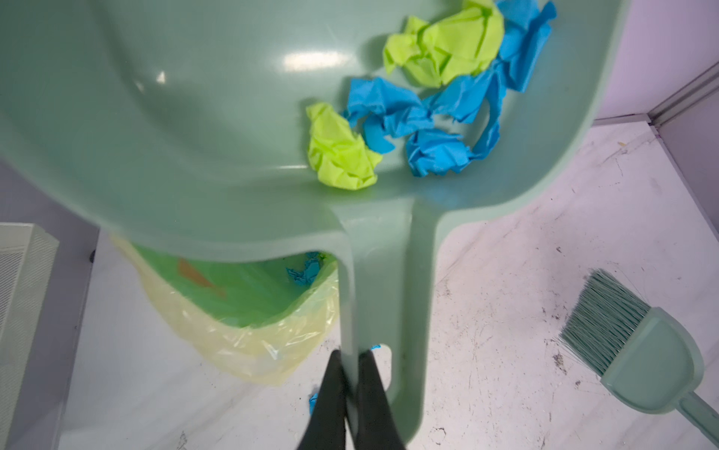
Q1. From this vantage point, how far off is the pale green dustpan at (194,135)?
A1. I'd say 7.6 cm.

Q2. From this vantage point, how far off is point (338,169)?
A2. I'd say 8.2 cm.

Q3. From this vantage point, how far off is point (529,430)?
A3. I'd say 36.2 cm.

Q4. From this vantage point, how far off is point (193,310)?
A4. I'd say 17.0 cm.

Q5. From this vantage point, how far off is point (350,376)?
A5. I'd say 7.9 cm.

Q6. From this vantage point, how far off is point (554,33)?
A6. I'd say 8.3 cm.

